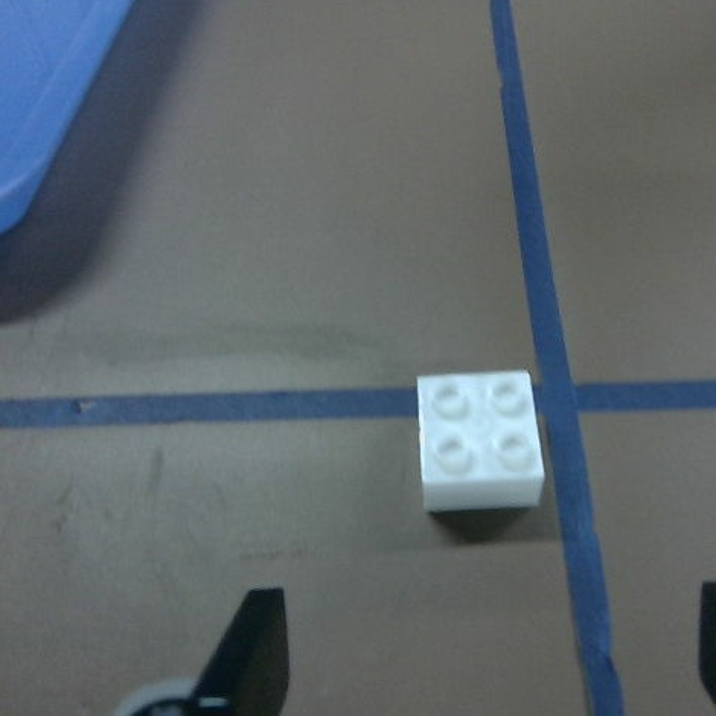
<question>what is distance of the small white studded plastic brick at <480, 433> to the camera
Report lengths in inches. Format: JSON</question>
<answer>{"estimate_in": 7.4}</answer>
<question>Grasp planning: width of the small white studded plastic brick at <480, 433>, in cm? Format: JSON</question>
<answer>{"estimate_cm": 3.1}</answer>
